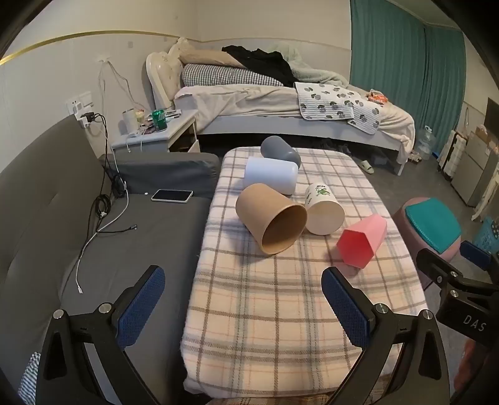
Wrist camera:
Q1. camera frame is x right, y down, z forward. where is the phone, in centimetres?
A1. -29.4, -6.8, 71.3

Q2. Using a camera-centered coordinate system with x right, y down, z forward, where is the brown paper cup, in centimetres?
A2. 7.2, 2.3, 31.8

